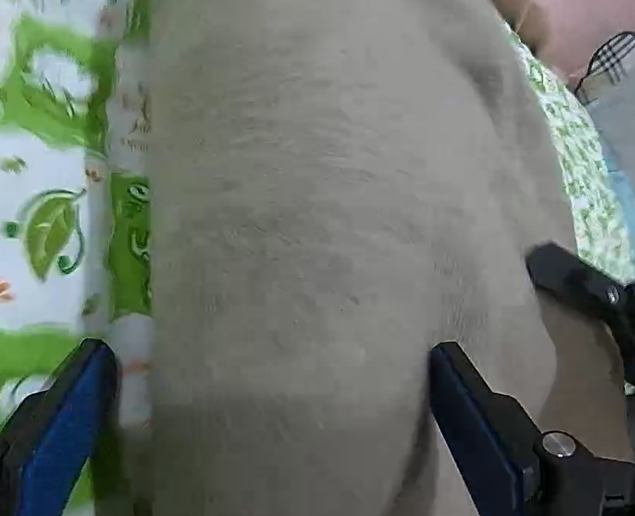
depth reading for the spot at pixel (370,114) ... 115 mm
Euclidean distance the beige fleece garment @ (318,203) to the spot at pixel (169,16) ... 71 mm
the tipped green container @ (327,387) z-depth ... No tipped green container visible
